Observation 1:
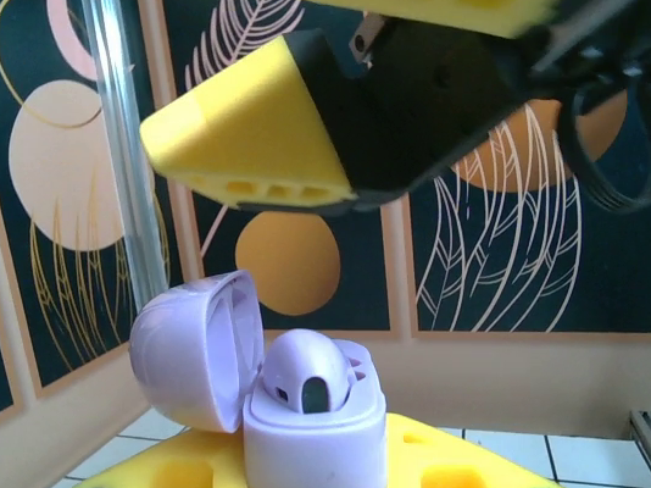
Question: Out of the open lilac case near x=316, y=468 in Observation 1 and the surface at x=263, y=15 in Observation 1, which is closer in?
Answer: the open lilac case near x=316, y=468 in Observation 1

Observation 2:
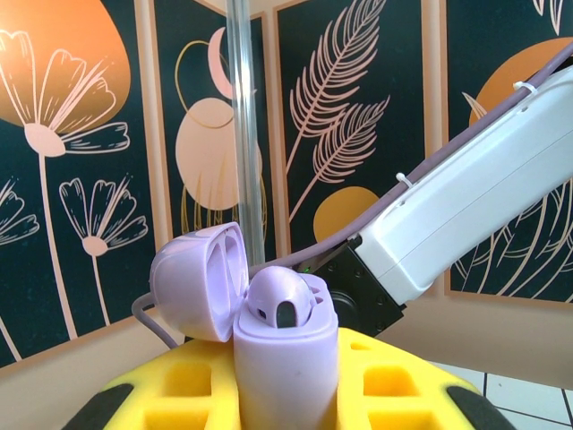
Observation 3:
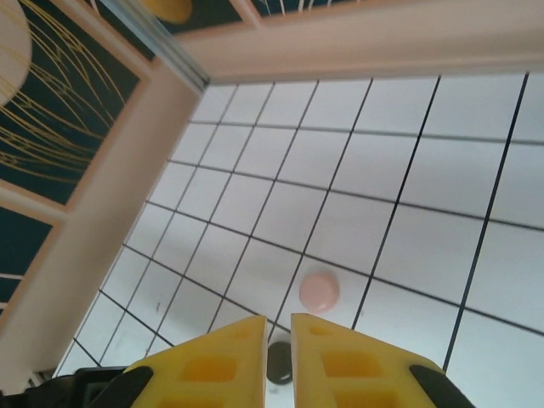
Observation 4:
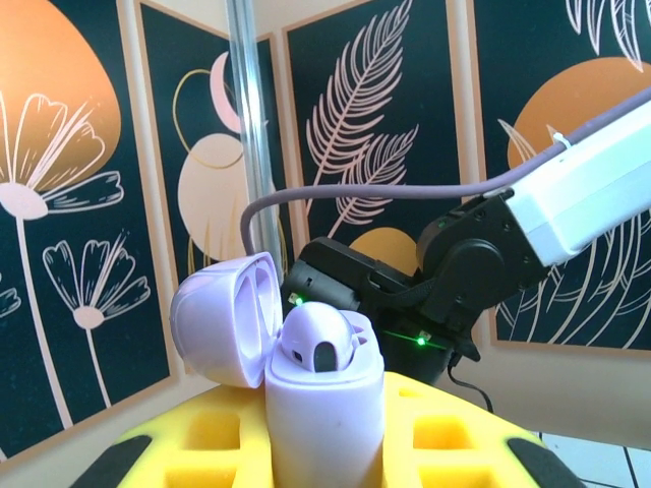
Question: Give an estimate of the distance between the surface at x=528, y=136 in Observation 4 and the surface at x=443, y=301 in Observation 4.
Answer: 49.8 centimeters

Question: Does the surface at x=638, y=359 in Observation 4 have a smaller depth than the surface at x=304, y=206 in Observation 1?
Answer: no

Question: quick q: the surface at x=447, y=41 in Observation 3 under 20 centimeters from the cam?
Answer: no

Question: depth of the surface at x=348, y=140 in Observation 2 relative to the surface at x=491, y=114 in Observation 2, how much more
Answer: 52.0 centimeters

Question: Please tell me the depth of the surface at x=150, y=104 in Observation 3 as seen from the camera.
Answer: 74.7 centimeters

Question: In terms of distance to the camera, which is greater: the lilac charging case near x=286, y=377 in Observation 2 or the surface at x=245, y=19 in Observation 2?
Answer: the surface at x=245, y=19 in Observation 2

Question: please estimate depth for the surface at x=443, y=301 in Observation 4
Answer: 23.3 centimeters

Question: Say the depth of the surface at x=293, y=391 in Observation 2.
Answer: 6.0 centimeters

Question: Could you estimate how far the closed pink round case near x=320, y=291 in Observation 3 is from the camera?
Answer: 42.0 centimeters

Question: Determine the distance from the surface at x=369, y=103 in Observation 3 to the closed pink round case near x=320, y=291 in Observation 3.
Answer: 29.4 centimeters

